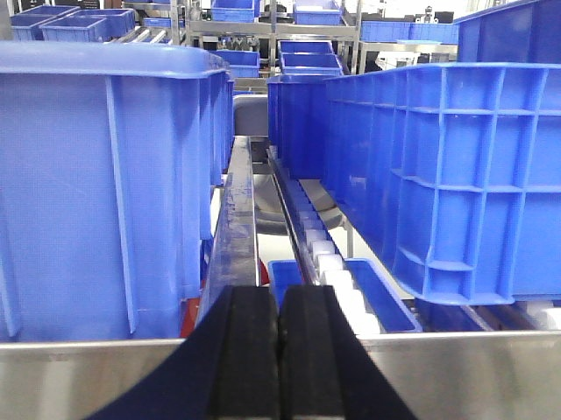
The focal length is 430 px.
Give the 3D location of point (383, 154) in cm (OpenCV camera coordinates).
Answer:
(10.1, -3.3, 38.3)

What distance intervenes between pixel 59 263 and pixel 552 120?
30.6 cm

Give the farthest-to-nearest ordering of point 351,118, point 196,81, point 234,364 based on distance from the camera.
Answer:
point 351,118
point 196,81
point 234,364

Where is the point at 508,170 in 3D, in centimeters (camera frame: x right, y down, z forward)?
(15.6, -1.4, 28.3)

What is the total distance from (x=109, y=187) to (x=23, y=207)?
44mm

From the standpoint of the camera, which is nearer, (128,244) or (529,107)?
(128,244)

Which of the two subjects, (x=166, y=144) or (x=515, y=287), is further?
(x=515, y=287)

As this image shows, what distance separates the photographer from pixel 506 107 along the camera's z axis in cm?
27.2

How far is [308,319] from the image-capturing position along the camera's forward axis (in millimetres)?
92

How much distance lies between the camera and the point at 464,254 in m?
0.299

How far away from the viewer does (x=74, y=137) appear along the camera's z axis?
0.698ft

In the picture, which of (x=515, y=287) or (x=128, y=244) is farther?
(x=515, y=287)

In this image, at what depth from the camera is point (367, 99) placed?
1.411 ft

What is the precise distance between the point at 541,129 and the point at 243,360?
274mm

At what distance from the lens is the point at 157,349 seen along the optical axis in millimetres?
244

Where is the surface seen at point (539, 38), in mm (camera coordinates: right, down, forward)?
(402, -227, 644)

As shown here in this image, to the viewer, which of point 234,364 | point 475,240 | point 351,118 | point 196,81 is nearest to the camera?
point 234,364

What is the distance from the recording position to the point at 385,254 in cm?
37.0

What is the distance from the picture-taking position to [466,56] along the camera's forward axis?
803mm

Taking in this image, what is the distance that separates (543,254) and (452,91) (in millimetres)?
133

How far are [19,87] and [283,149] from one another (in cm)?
58.6

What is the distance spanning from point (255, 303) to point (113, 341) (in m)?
0.165

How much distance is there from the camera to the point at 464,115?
277 millimetres
